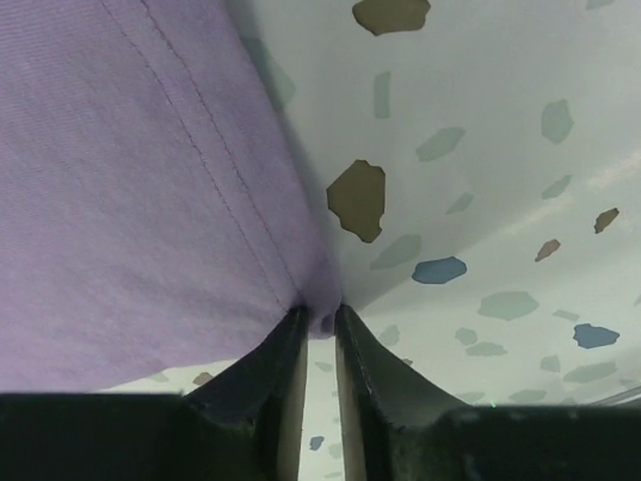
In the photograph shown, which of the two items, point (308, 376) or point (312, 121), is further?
point (308, 376)

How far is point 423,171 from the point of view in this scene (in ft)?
0.374

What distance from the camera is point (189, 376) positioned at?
0.173 metres

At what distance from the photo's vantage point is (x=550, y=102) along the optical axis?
102 mm

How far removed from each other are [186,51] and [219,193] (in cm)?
3.4

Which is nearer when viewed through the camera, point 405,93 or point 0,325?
point 405,93

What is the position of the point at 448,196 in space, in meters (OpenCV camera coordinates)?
(0.032, -0.011, 0.120)

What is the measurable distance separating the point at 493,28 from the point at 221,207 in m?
0.071

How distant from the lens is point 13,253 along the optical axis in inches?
4.86

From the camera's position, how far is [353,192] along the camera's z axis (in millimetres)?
118

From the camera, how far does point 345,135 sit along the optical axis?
106 millimetres

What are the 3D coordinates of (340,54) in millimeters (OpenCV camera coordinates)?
(4, -37, 94)

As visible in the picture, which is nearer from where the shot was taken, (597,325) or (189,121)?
(189,121)

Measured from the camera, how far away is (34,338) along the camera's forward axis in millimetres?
149

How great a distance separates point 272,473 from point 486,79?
0.279 feet

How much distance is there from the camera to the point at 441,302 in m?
0.150

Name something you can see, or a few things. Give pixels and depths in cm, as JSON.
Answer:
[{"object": "speckled table", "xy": [504, 143], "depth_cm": 10.9}, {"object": "lavender t-shirt", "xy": [87, 179], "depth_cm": 10.9}]

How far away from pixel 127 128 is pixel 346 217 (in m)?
0.056
